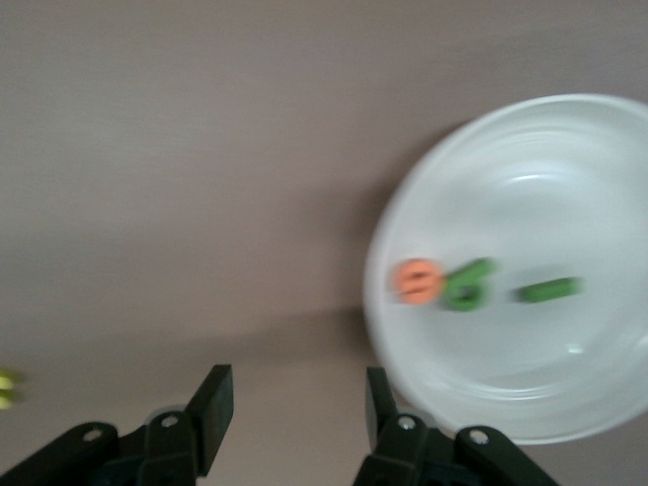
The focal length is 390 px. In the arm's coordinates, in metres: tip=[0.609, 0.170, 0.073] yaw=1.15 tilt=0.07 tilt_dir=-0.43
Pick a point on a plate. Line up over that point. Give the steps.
Plate: pixel (537, 187)
Going straight down, the gripper lands at: (307, 319)
Offset right in the picture ≈ 0.129 m
Offset up in the picture ≈ 0.080 m
Picture right, in the arm's axes = (cos(yaw), sin(yaw)) = (cos(1.15), sin(1.15)) = (0.408, 0.913)
Picture up, in the arm's axes = (-sin(yaw), cos(yaw)) = (-0.913, 0.408)
Move = offset right * picture right + offset up * picture up = 0.129 * (0.408, 0.913) + 0.080 * (-0.913, 0.408) = (-0.020, 0.150) m
Target = tip + move = (0.609, 0.170) + (-0.020, 0.150) = (0.589, 0.320) m
Length of the move = sqrt((-0.020)^2 + 0.150^2) = 0.151 m
Lined up already (within 0.02 m)? 0.151 >= 0.02, so no
